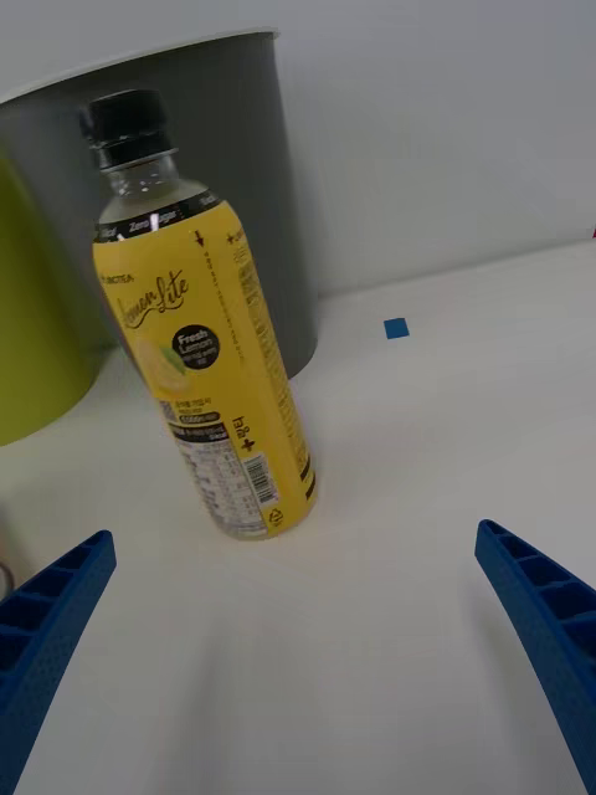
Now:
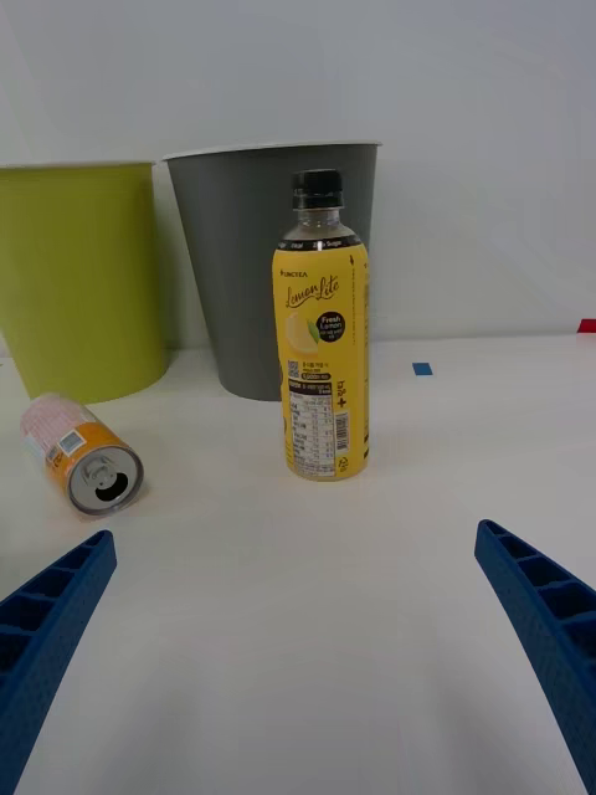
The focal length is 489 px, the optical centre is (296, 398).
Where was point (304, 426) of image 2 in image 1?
[208, 480]
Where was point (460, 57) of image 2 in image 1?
out of view
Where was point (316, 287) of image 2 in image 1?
[152, 295]
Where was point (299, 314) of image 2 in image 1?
[145, 337]
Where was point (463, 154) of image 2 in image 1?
[408, 25]
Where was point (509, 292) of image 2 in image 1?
[498, 203]
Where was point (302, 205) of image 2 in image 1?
[105, 162]
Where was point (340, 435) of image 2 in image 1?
[260, 485]
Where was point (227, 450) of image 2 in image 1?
[143, 499]
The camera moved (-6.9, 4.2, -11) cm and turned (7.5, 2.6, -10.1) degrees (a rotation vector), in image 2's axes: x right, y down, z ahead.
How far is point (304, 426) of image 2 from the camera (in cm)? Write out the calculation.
Match in image 1: (208, 480)
Lens distortion: small
Corrected for the turn = (208, 480) rotated by (-7.5, -2.6, 10.1) degrees = (163, 529)
Disparity in x = 163 - 304 = -141 px
Pixels from centre = 163 - 296 = -133 px
Depth = (focal length * move right - pixels from centre * move ahead) / disparity = (489 * (-6.9) - (-133) * (-11)) / (-141) = (-3374.1 - 1463) / (-141) = -4837.1 / (-141) = 34.3 cm
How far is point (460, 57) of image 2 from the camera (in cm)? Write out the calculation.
Match in image 1: out of view, so can't triangulate
Depth by eye ~ 50.8 cm
